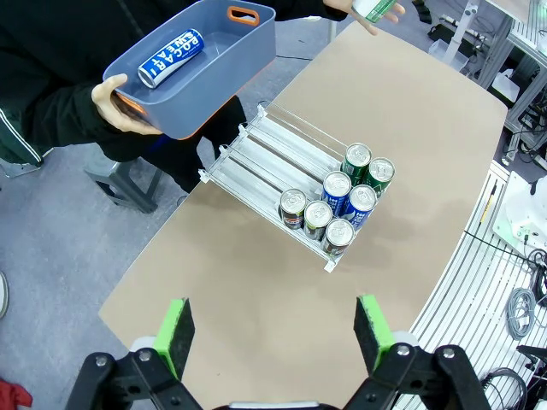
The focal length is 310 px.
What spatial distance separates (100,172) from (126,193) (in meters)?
0.184

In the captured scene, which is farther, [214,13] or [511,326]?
[511,326]

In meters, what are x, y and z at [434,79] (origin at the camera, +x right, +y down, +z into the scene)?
(0.487, -0.389, 0.793)

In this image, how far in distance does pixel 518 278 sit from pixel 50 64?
51.22 inches

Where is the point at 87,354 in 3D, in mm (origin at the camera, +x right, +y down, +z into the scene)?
(-1086, 856, 1407)

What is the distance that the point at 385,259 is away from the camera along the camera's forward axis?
0.643 meters

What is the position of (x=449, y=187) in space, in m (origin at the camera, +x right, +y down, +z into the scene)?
(0.436, -0.048, 0.683)

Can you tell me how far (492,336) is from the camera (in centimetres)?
66.7

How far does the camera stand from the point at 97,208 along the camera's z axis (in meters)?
1.729

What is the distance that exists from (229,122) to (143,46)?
61.1 centimetres

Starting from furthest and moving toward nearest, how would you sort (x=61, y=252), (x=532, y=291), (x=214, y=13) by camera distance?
(x=61, y=252)
(x=532, y=291)
(x=214, y=13)

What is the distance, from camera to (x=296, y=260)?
65.9cm

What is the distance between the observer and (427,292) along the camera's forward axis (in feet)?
2.000

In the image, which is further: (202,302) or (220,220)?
(220,220)

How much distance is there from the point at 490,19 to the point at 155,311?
3.511 metres

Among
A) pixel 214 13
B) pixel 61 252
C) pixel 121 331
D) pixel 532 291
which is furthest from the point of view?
pixel 61 252

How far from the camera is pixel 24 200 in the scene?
5.886 ft

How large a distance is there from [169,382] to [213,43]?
625mm

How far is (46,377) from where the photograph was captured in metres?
1.343

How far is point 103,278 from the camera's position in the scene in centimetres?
156.9

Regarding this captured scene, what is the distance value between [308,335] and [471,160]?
24.03 inches

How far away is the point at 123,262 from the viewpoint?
5.244 ft

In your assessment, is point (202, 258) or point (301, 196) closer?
point (301, 196)
